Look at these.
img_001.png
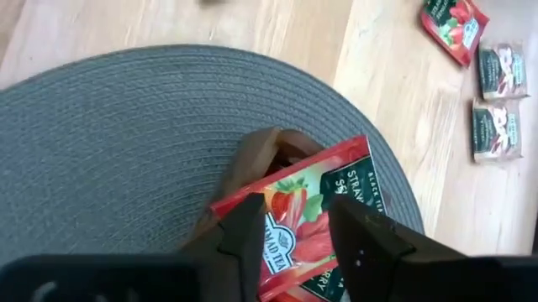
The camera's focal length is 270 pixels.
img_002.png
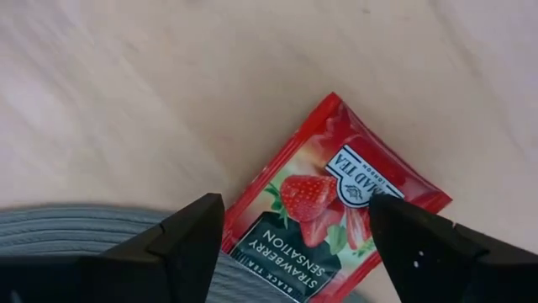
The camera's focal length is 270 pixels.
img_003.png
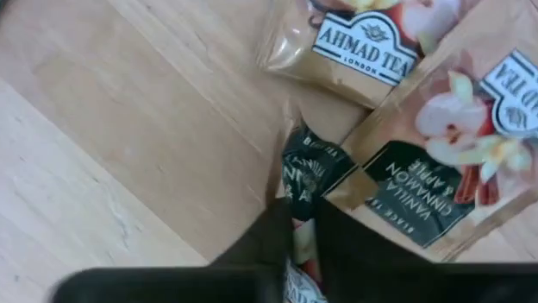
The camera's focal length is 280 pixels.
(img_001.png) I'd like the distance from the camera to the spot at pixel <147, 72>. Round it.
The depth is 6 inches.
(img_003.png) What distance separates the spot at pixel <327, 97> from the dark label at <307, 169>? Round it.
They're about 1 inch apart.
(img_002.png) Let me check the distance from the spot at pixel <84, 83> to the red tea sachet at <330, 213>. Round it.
4 inches
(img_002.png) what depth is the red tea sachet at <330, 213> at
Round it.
4 inches from the camera.
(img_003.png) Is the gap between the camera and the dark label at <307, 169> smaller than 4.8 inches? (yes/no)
Yes.
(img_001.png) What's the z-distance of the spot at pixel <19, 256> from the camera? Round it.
Maybe 5 inches.
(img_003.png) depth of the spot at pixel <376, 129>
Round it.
It's about 4 inches away.
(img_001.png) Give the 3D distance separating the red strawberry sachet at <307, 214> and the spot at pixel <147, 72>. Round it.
approx 5 inches
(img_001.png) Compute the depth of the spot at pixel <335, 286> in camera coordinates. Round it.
5 inches or so.
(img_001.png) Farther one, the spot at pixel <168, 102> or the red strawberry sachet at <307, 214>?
The spot at pixel <168, 102> is further away.
